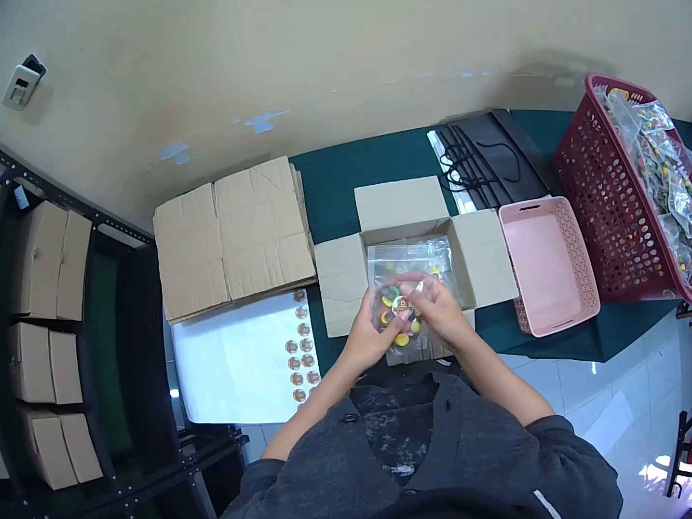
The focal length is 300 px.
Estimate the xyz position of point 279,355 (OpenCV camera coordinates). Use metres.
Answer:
(-0.161, 0.228, 0.671)

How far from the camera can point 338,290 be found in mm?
600

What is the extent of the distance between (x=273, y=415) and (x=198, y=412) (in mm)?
223

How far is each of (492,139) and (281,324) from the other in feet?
2.45

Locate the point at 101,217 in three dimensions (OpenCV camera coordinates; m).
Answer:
(-0.799, -0.129, 0.709)

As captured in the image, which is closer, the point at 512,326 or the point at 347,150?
the point at 512,326

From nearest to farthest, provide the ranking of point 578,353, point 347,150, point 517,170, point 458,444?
point 458,444 → point 578,353 → point 517,170 → point 347,150

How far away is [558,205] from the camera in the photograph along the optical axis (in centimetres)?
64.0

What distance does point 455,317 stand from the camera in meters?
0.40

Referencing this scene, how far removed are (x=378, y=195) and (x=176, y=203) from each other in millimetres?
524

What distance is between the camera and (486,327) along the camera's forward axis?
0.61 m

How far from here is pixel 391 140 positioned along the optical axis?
794 millimetres

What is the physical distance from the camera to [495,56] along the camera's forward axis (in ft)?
1.86

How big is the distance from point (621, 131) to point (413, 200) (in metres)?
0.51

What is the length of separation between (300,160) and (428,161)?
361 millimetres

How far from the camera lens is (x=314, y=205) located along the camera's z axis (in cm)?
76.7

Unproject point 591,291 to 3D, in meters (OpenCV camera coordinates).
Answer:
(0.621, 0.085, 0.557)

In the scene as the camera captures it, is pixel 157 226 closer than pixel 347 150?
Yes

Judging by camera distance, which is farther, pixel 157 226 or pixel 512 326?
pixel 157 226

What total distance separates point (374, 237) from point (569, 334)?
1.753ft

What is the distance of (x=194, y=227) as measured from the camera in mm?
661

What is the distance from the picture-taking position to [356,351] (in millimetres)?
404

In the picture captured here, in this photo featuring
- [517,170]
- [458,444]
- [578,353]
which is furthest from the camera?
[517,170]
